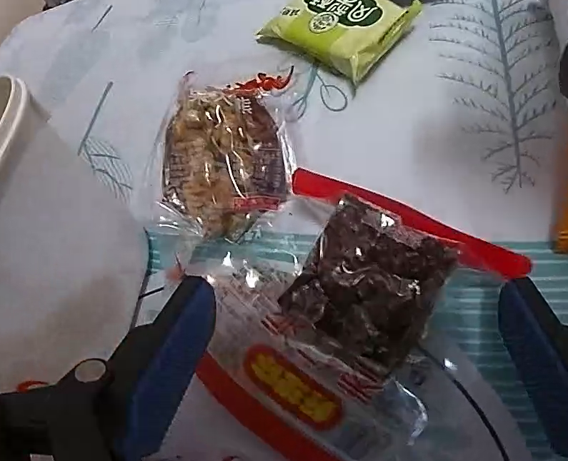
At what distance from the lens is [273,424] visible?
0.129 meters

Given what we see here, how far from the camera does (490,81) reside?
0.508 feet

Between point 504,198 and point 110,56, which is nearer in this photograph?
point 504,198

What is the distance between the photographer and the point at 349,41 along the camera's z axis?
0.167 meters

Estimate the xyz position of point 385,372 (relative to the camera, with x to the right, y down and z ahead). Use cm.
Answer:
(2.7, 4.0, 11.7)

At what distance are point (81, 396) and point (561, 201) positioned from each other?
0.482 ft

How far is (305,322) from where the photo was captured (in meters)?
0.127

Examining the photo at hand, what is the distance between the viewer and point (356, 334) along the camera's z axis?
0.120 meters

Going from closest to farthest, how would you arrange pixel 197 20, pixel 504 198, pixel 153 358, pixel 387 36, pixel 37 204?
pixel 153 358
pixel 37 204
pixel 504 198
pixel 387 36
pixel 197 20

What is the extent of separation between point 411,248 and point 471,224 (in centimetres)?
3.4

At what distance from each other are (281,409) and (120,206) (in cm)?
8.8

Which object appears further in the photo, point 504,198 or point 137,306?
point 137,306

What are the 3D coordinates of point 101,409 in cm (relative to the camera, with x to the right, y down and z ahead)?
(-3.5, 3.4, 7.3)

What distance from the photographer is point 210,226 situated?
0.150 m

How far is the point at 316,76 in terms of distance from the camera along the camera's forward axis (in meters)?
0.186

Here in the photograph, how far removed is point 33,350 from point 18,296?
17mm

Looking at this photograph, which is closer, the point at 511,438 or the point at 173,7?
the point at 511,438

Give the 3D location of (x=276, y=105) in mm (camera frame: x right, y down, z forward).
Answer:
(-4, -53, 181)

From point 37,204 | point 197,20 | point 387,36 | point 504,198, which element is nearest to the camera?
point 37,204

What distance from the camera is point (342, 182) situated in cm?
14.7

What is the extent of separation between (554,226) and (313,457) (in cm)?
10.6

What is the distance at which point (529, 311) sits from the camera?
0.294ft

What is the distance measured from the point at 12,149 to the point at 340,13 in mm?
144
